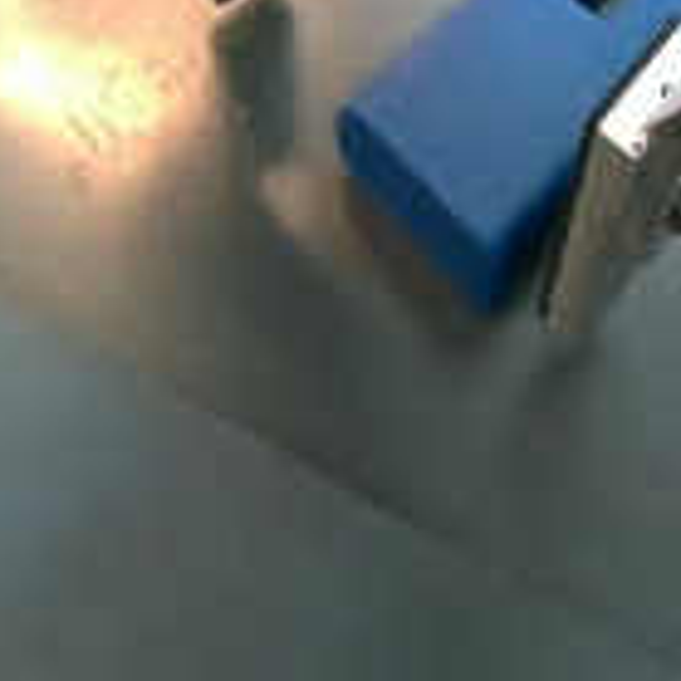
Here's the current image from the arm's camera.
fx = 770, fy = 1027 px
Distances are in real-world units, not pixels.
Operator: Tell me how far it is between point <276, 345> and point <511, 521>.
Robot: 46 mm.
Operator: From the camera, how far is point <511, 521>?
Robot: 124 mm.
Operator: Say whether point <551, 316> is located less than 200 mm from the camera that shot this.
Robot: Yes.
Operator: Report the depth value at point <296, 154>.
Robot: 154 mm.
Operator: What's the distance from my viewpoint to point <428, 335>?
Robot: 138 mm.
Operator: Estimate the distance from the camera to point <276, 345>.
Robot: 136 mm.
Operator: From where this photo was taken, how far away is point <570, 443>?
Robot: 130 mm.
